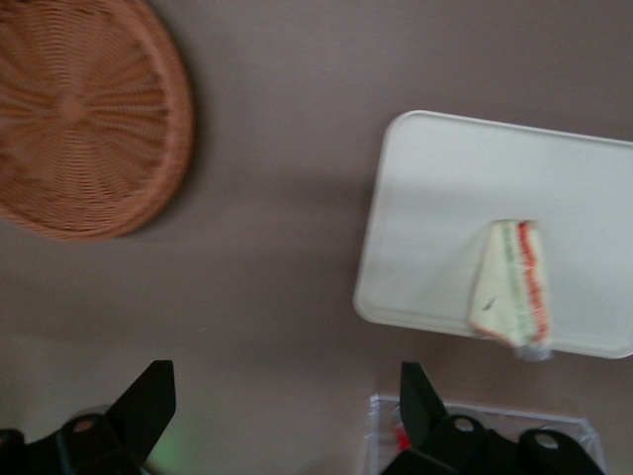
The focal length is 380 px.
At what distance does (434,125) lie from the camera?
0.419m

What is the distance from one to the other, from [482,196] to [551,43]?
16.6 centimetres

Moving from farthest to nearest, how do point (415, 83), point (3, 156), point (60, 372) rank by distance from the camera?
point (60, 372) → point (3, 156) → point (415, 83)

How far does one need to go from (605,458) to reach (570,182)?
42.3 cm

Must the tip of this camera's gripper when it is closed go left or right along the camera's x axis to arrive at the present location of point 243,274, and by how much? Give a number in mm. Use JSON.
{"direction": "left", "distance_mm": 86}

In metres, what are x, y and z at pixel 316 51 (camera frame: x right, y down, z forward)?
(-0.002, -0.202, 0.405)

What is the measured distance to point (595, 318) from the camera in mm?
481

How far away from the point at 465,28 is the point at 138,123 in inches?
14.35

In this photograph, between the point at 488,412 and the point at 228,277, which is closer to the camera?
the point at 228,277

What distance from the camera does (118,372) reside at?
0.563 meters

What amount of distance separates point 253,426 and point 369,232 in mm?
352

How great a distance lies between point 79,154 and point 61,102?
0.059 m

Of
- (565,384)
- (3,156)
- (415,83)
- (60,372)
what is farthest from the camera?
(60,372)

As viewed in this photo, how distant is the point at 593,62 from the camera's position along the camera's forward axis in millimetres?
390

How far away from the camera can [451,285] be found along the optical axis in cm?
48.0

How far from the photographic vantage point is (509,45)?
15.35 inches

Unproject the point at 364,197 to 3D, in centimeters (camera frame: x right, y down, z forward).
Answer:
(5.3, -5.4, 45.3)

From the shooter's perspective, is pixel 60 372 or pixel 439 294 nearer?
pixel 439 294

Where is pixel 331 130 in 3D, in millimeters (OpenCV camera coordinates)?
(14, -126, 430)

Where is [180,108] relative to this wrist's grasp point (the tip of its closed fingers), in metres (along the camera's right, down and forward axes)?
(-0.128, -0.188, 0.222)

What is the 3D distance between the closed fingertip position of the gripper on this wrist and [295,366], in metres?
0.396

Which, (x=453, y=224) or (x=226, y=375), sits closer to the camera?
(x=453, y=224)

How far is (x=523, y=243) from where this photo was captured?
0.444 meters

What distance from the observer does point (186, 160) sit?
1.383 ft

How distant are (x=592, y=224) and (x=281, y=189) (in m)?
0.366

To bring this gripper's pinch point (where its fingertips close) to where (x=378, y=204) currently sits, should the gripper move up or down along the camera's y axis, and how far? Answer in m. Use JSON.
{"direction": "up", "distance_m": 0.098}

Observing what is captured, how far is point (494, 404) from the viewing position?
1.764 ft
